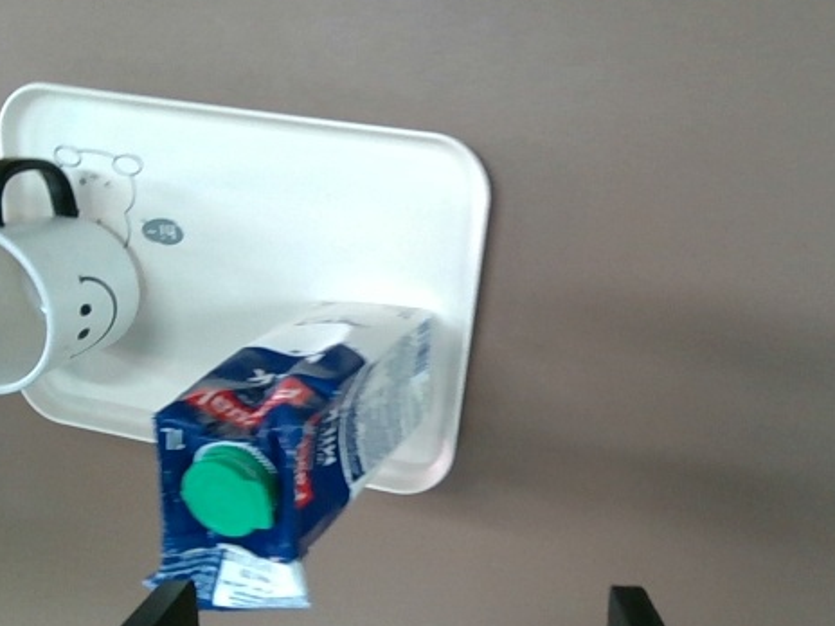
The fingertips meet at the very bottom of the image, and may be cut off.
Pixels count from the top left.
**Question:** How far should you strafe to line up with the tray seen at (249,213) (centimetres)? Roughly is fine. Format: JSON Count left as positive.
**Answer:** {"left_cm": 11}

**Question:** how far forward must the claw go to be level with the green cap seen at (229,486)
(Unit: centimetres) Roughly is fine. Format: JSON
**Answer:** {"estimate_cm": 8}

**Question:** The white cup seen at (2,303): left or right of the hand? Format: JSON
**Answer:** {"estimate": "left"}

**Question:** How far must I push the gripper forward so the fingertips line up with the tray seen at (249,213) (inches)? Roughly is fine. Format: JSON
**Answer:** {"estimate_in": 11}

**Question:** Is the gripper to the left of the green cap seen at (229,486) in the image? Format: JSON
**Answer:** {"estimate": false}

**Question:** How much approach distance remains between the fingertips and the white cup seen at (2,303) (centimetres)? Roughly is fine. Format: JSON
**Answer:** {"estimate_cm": 29}

